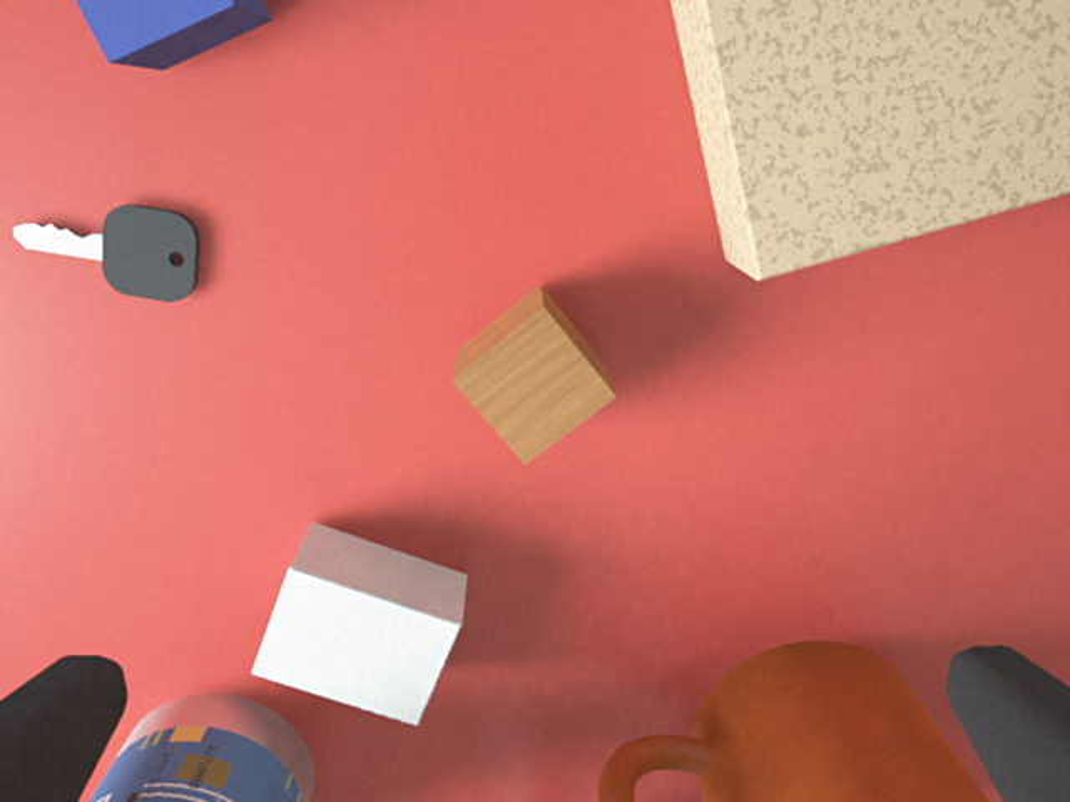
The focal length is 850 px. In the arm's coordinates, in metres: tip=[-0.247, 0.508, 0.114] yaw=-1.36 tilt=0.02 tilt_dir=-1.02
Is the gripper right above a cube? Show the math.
Cube: at (532, 375)
Spot straight below the gripper: (524, 370)
Gap right in the image ~ 0.002 m
Gap up in the image ~ 0.000 m
Image right, in the arm's axes = (cos(yaw), sin(yaw)) = (cos(-1.36), sin(-1.36)) = (0.209, -0.978)
Image up, in the arm's axes = (-sin(yaw), cos(yaw)) = (0.978, 0.209)
Move = gap right * image right + gap up * image up = 0.002 * (0.209, -0.978) + 0.000 * (0.978, 0.209) = (0.000, -0.002) m
New position = tip + move = (-0.247, 0.508) + (0.000, -0.002) = (-0.247, 0.506) m
Distance to move = sqrt(0.000**2 + (-0.002)**2) = 0.002 m
Lined up (within 0.02 m)? 0.002 < 0.02, so yes
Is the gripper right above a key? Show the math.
Key: at (131, 249)
Spot straight below the gripper: (524, 370)
Gap right in the image ~ -0.100 m
Gap up in the image ~ 0.028 m
Image right, in the arm's axes = (cos(yaw), sin(yaw)) = (cos(-1.36), sin(-1.36)) = (0.209, -0.978)
Image up, in the arm's axes = (-sin(yaw), cos(yaw)) = (0.978, 0.209)
Move = gap right * image right + gap up * image up = -0.100 * (0.209, -0.978) + 0.028 * (0.978, 0.209) = (0.006, 0.104) m
New position = tip + move = (-0.247, 0.508) + (0.006, 0.104) = (-0.241, 0.612) m
Distance to move = sqrt(0.006**2 + 0.104**2) = 0.104 m
Lined up (within 0.02 m)? 0.104 >= 0.02, so no
